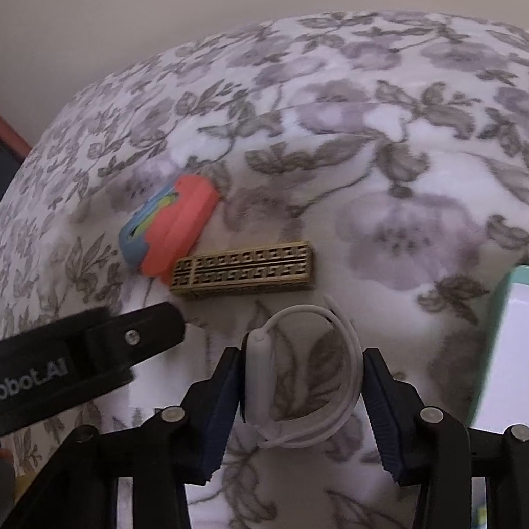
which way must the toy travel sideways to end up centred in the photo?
Right
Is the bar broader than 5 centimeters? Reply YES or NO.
NO
